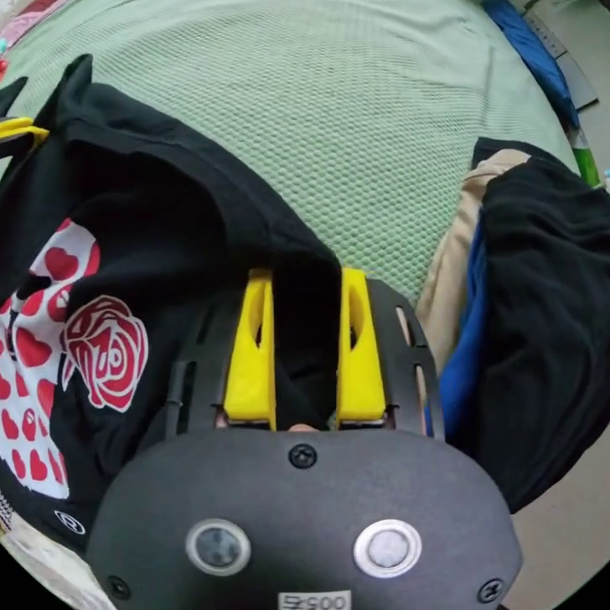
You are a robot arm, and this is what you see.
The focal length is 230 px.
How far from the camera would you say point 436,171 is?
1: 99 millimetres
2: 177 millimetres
2: 177 millimetres
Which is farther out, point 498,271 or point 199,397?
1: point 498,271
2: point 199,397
1: point 498,271
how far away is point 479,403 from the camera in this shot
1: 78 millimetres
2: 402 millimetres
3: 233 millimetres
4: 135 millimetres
1: 78 millimetres
